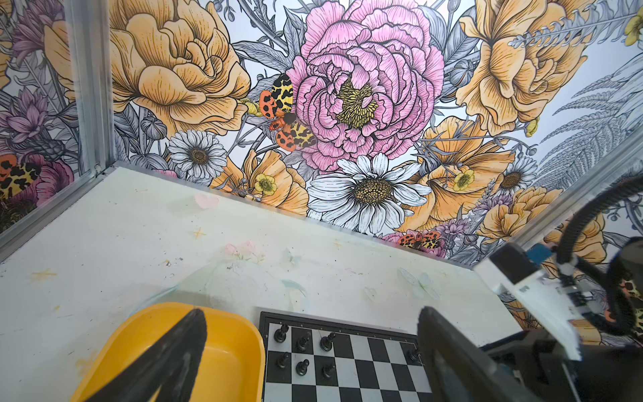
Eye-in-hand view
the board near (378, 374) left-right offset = right by 10.7cm
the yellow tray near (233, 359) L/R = left
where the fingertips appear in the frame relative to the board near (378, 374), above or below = above
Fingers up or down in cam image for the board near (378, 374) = down
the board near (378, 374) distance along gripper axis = 13.8cm
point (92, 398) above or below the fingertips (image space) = below
